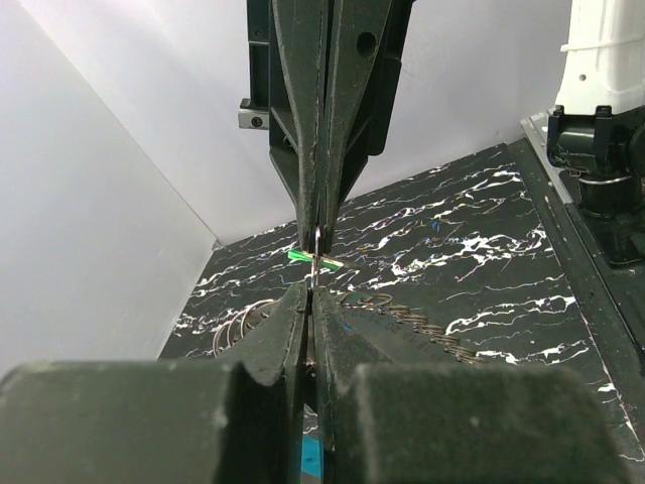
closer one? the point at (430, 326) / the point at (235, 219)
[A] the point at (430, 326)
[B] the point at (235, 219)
[A]

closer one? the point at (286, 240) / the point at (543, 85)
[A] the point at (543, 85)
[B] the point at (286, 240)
[A]

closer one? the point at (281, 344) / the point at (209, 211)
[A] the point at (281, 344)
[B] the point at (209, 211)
[A]

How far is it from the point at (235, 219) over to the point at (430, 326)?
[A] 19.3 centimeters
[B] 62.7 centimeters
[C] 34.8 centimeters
[B]

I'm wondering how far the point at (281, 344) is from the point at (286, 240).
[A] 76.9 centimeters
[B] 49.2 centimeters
[A]

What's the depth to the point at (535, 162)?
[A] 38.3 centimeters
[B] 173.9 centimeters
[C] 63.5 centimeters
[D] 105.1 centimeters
[C]

